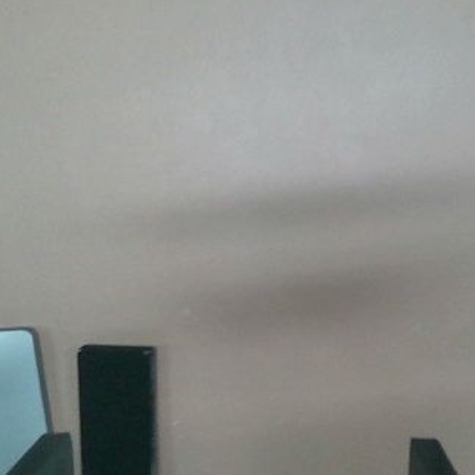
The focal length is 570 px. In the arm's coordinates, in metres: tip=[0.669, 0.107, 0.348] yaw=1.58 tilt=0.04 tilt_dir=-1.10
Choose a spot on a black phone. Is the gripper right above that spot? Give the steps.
Black phone: at (115, 373)
Going straight down, the gripper lands at: (285, 255)
Gap right in the picture ~ -0.158 m
Gap up in the picture ~ -0.109 m
Picture right, in the arm's axes = (cos(yaw), sin(yaw)) = (cos(1.58), sin(1.58)) = (-0.009, 1.000)
Picture up, in the arm's axes = (-sin(yaw), cos(yaw)) = (-1.000, -0.009)
Move = gap right * picture right + gap up * picture up = -0.158 * (-0.009, 1.000) + (-0.109) * (-1.000, -0.009) = (0.110, -0.157) m
New position = tip + move = (0.669, 0.107) + (0.110, -0.157) = (0.779, -0.050) m
Length of the move = sqrt(0.110**2 + (-0.157)**2) = 0.192 m
Lined up (within 0.02 m)? 0.192 >= 0.02, so no
